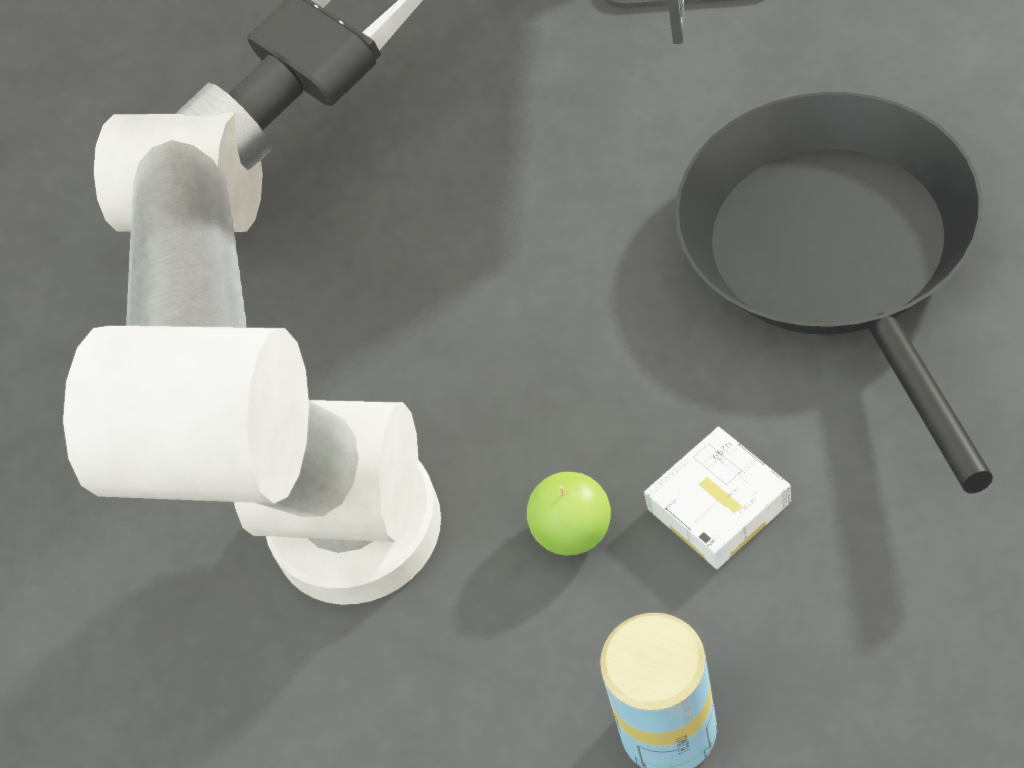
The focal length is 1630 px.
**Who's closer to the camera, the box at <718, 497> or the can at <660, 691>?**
the can

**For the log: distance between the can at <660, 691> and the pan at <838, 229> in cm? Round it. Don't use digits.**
forty-eight centimetres

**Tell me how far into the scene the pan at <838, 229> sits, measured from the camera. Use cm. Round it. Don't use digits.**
one hundred thirty-three centimetres

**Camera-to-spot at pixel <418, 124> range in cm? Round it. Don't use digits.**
one hundred forty-eight centimetres

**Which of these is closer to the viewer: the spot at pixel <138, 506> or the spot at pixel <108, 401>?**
the spot at pixel <108, 401>

